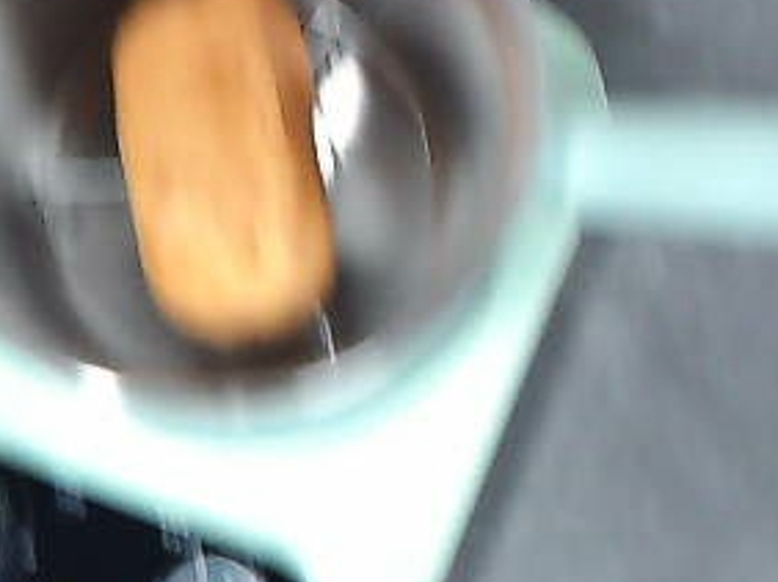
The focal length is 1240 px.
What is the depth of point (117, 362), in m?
0.292
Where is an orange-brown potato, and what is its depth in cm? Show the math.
Pixel: (222, 150)
Opposite edges: (123, 166), (311, 139)
Size in the image = √((311 - 123)² + (166 - 139)²) = 190 px
Physical size ≈ 4.5 cm
Distance from the camera = focal length × physical size / size in the image = 1240 × 4.5 / 190 = 29.4 cm
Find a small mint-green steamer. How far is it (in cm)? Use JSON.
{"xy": [337, 525], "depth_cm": 35.9}
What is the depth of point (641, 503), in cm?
40.8
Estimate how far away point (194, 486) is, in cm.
36.3
